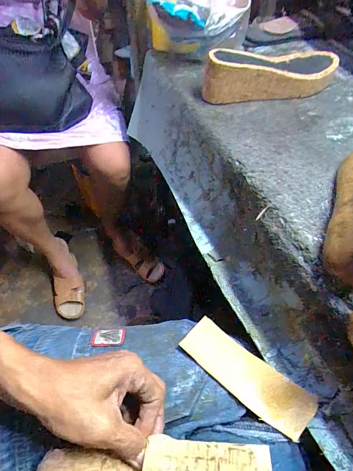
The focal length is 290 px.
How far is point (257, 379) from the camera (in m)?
0.333
